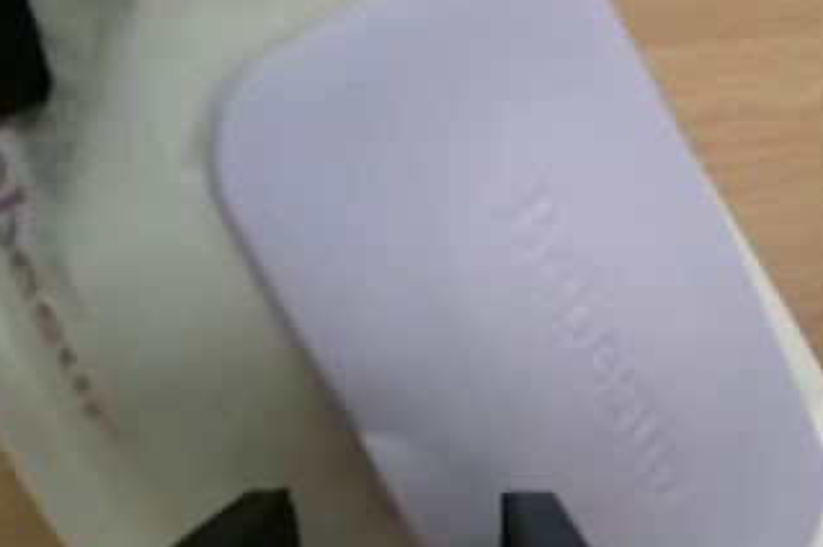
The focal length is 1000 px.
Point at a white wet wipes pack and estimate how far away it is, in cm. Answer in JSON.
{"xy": [130, 259], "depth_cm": 11.5}
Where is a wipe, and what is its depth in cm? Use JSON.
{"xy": [55, 243], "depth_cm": 11.8}
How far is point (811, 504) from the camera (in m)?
0.166
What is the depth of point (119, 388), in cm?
12.1
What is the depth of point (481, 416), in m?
0.125
